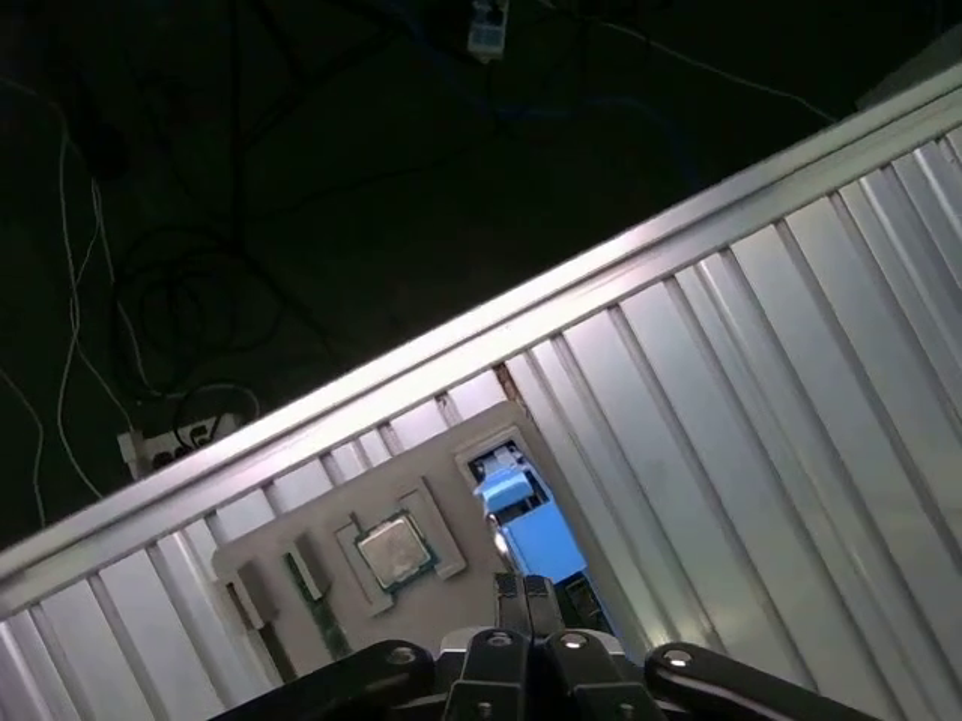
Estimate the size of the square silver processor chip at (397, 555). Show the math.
Physical size ≈ 3.5 cm
Edge pixels: (379, 526), (411, 577)
Size in the image = √((411 − 379)² + (577 − 526)²) = 60 px
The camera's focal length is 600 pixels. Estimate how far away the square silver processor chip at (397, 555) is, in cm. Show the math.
Distance from the camera = focal length × physical size / size in the image = 600 × 3.5 / 60 = 35.0 cm
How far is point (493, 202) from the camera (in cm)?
120.7
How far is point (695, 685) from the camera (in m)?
0.102
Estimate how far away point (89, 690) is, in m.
0.356
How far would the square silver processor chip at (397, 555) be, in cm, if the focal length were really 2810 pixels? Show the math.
Distance from the camera = focal length × physical size / size in the image = 2810 × 3.5 / 60 = 163.9 cm
